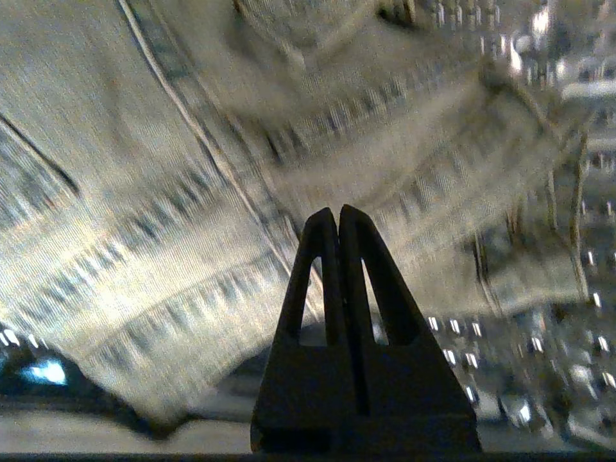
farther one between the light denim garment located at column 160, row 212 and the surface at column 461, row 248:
surface at column 461, row 248
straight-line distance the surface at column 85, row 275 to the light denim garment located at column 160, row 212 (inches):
1.4
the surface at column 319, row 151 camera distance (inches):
5.9
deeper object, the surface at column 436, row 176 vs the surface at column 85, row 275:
surface at column 436, row 176
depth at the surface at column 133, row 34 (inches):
5.1
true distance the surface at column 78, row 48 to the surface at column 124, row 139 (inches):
1.2
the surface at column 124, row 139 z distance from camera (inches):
5.2
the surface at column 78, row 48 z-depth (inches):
4.9
